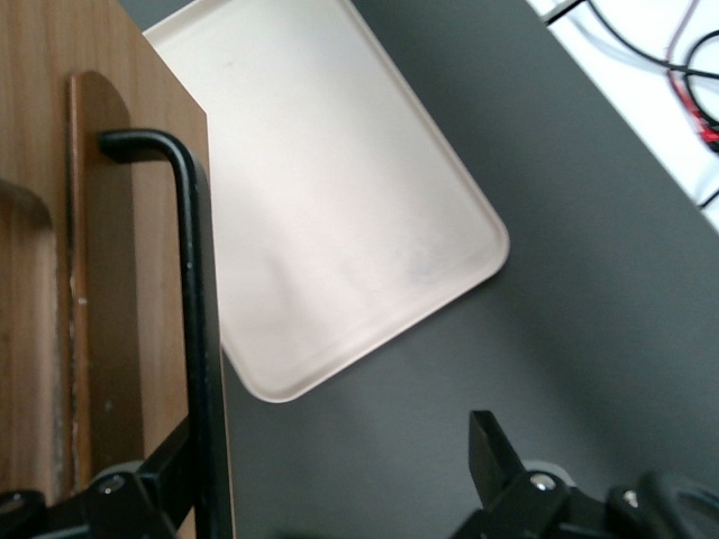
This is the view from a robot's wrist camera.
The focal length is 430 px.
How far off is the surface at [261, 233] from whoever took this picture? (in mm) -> 400 mm
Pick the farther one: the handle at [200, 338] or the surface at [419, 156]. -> the surface at [419, 156]
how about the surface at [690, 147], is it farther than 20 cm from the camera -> yes
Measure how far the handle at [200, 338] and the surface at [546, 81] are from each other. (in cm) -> 40.3 cm
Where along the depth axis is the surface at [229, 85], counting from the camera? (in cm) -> 41.8 cm
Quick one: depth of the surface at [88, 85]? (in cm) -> 14.9 cm
